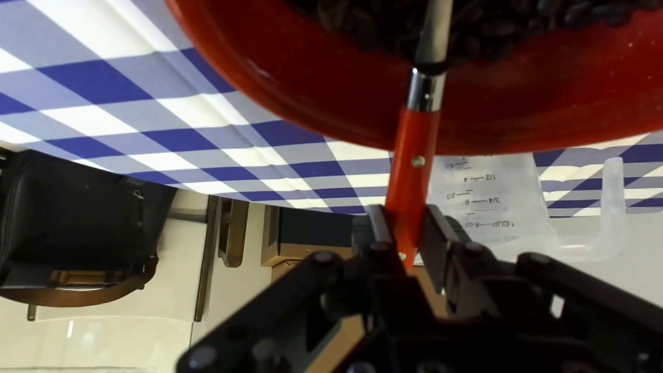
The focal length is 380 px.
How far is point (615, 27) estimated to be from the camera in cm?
13.0

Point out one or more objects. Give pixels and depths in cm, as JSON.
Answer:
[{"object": "spoon", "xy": [414, 156], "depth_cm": 14.0}]

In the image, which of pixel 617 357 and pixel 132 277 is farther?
pixel 132 277

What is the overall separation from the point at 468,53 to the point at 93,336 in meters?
1.303

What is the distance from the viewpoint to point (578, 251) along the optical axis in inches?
9.15

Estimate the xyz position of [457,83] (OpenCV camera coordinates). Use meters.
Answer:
(0.049, -0.040, 0.148)

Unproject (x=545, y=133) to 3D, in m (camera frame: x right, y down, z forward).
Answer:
(0.080, -0.020, 0.142)

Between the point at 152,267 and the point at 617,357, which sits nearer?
the point at 617,357

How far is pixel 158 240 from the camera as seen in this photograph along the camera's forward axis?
112.9 cm

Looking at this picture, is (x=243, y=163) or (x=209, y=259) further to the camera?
(x=209, y=259)

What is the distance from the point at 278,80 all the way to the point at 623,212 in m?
0.217

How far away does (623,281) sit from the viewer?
26.87 inches

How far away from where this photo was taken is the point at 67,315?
1083mm

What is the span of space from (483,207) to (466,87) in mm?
111

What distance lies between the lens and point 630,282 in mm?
672

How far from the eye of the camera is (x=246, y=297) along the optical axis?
114.2cm

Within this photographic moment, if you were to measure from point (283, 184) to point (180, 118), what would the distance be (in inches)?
6.30

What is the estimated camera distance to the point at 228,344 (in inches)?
3.35
